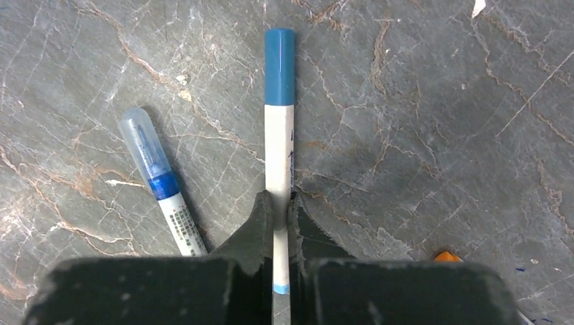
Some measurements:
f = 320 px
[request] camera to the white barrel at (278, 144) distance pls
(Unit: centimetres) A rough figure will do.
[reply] Somewhere near 14cm.
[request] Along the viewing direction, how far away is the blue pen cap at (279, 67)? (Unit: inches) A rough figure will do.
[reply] I'd estimate 5in.
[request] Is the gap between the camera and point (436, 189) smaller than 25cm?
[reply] Yes
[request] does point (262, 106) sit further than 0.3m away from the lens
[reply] No
